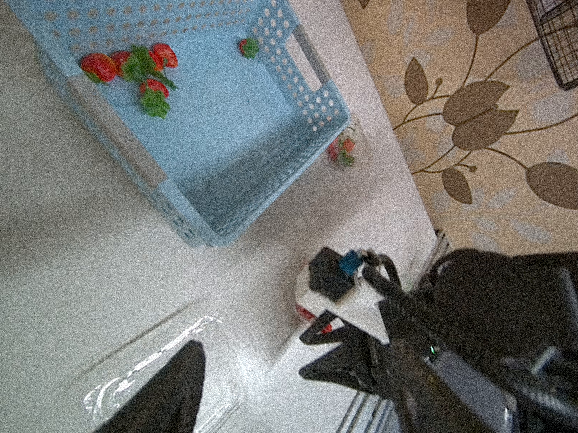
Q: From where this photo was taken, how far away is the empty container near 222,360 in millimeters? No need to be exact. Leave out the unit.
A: 252
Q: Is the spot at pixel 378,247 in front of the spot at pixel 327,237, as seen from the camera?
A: No
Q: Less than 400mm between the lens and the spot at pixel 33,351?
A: Yes
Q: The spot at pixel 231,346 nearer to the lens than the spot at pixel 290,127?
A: Yes
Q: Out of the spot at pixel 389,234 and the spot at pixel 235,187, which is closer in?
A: spot at pixel 235,187
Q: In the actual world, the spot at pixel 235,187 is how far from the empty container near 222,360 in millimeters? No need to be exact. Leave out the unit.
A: 180
